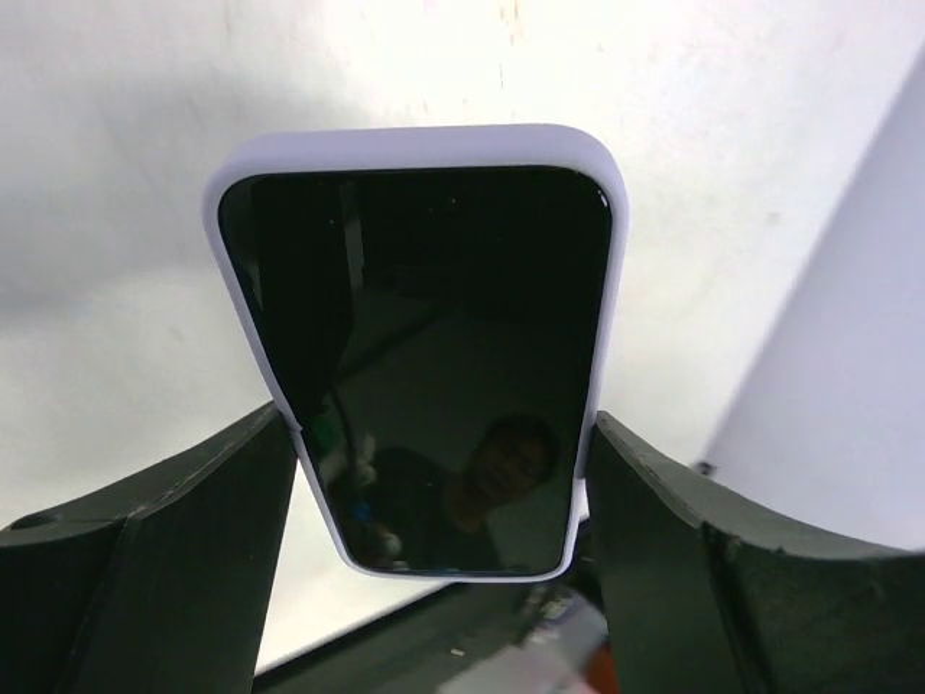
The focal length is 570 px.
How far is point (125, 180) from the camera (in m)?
0.16
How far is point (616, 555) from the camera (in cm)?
11.4
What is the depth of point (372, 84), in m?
0.20
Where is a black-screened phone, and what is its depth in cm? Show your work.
Location: (419, 362)
Opposite edges: (253, 354), (604, 354)
Span in pixels = 604 - 253 = 351 px
Physical span ≈ 7.5 cm
Depth = focal length · physical span / span in pixels = 570 · 7.5 / 351 = 12.2 cm
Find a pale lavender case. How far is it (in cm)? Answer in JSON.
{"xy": [412, 148], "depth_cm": 9.2}
